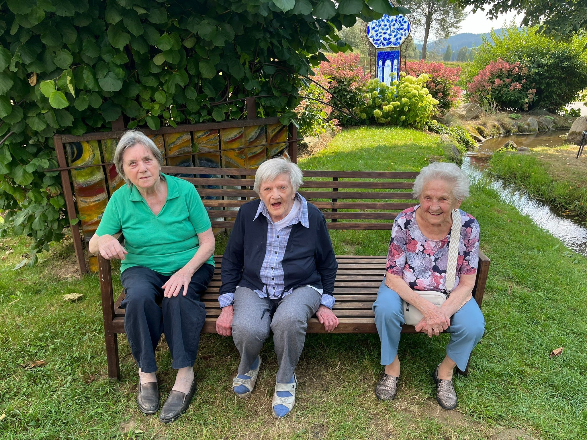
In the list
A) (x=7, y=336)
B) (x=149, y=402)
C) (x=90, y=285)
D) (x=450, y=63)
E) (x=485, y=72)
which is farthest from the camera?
(x=450, y=63)

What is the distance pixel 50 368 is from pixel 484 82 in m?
17.9

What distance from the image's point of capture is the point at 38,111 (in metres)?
3.12

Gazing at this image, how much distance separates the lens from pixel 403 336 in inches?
117

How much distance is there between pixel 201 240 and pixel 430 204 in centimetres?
142

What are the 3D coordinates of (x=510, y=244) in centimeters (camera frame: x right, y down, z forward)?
(234, 27, 451)

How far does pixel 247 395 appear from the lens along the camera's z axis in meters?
2.46

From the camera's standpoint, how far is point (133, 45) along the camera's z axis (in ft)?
10.2

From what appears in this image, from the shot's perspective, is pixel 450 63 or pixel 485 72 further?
pixel 450 63

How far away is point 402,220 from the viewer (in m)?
2.48

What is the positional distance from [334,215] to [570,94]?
18.2 m

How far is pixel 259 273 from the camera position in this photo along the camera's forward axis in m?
2.51

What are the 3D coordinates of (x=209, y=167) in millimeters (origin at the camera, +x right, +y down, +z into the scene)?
(-808, -508, 4016)

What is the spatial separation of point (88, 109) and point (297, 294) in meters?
2.30

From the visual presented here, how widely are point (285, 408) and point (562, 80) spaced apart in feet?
62.6

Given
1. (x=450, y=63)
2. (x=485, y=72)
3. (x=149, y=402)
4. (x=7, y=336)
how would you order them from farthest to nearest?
(x=450, y=63)
(x=485, y=72)
(x=7, y=336)
(x=149, y=402)

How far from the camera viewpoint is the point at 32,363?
106 inches

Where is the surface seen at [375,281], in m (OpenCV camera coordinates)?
(0.58, 0.44, 2.96)

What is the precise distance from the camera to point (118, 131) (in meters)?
3.46

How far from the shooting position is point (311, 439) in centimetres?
220

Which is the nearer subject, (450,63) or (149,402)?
(149,402)

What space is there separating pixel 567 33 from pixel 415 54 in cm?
5130

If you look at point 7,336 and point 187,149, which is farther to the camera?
point 187,149
